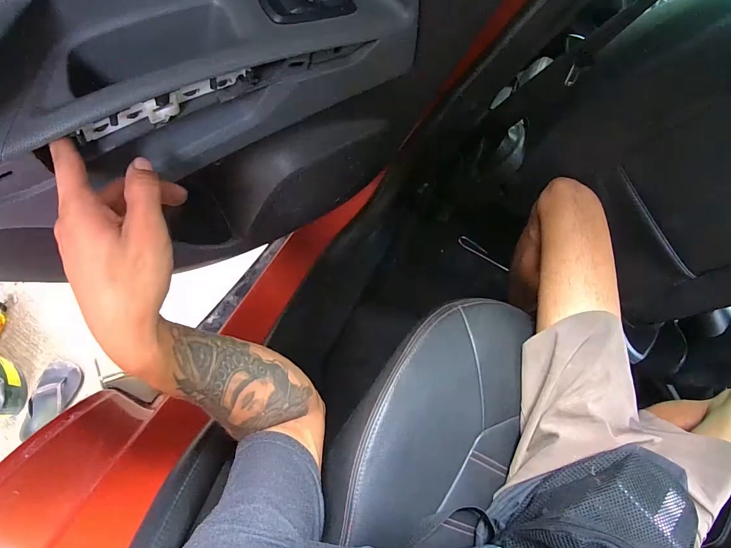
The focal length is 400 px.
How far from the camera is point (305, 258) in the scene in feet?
2.177

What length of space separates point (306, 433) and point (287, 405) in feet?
0.123

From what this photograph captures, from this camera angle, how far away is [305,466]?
0.942 feet

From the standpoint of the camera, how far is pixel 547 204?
499mm

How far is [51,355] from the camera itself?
2.439ft

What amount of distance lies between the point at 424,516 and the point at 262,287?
0.432 metres

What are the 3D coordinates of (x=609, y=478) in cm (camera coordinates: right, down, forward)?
(25.2, 19.8, 29.9)

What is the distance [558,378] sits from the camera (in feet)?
1.305

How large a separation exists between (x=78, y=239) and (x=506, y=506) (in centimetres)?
46.4

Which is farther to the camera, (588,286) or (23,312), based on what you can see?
(23,312)

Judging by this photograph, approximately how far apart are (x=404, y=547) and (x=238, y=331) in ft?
1.288

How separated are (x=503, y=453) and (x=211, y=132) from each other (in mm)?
450

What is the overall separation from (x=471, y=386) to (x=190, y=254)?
0.368 metres

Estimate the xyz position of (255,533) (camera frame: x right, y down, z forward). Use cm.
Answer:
(-6.6, 16.9, 20.8)

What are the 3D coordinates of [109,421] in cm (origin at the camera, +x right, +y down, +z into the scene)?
(-26.4, 15.6, 32.9)

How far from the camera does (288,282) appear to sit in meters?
0.640

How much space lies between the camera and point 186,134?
239 millimetres

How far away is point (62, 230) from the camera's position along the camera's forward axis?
0.165 metres

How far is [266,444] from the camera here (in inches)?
11.55
